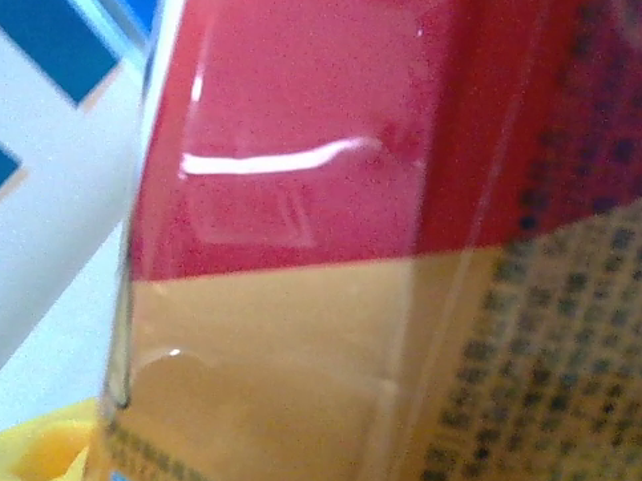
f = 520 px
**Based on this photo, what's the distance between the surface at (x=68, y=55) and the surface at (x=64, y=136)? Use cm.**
Approx. 11.1 centimeters

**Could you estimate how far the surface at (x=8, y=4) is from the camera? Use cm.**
Approx. 64.2 centimeters

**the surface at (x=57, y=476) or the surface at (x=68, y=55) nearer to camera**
The surface at (x=57, y=476)

